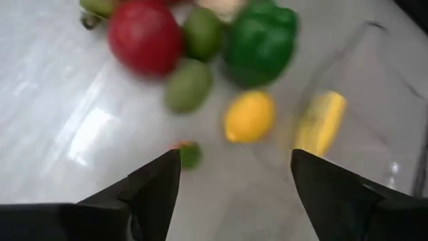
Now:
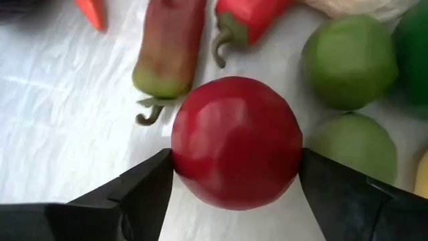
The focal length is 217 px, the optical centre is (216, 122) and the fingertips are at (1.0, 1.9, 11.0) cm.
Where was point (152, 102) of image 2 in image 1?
[93, 14]
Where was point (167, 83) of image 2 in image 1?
[105, 4]
